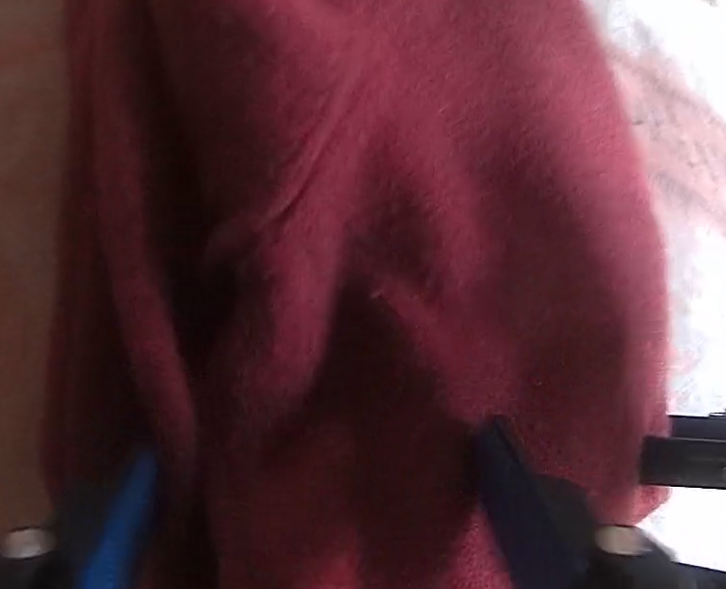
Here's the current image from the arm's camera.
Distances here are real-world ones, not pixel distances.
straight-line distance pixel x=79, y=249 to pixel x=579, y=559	15.0 centimeters
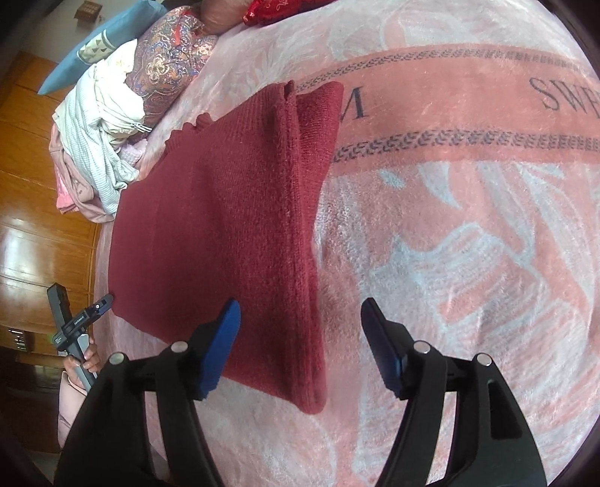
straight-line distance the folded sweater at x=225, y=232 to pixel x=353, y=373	14.1 centimeters
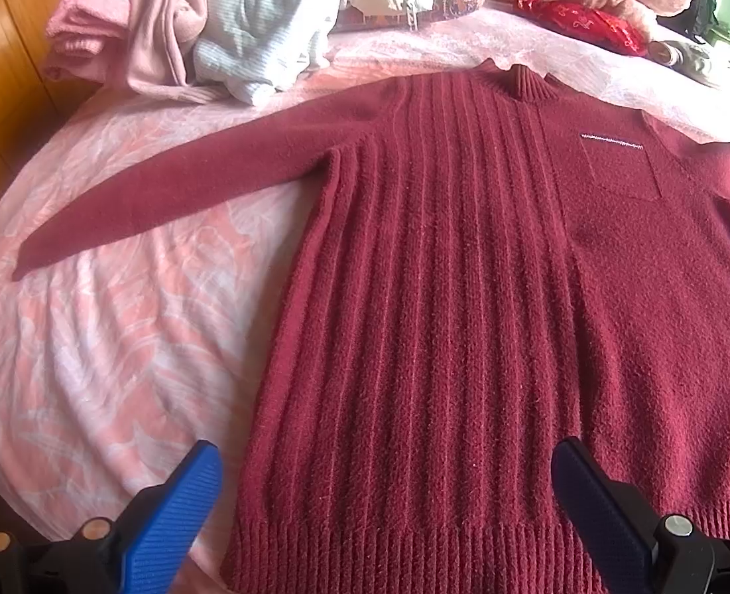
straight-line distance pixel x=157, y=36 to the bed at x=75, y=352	46.3 centimeters
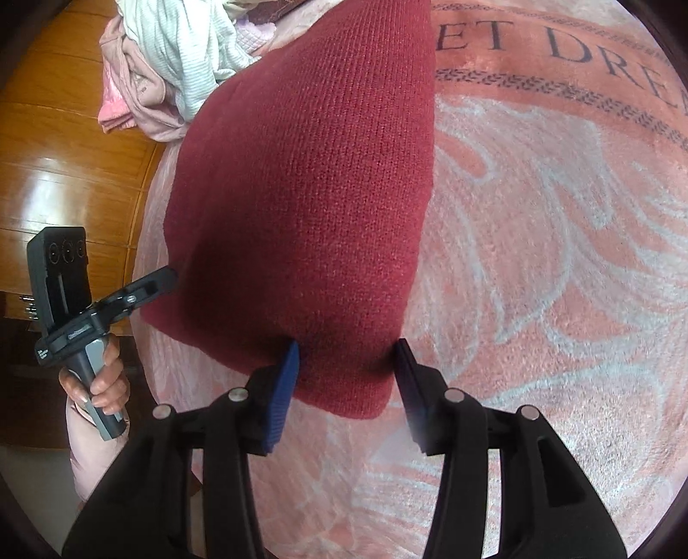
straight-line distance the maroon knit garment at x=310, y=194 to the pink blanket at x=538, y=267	11.1 centimeters
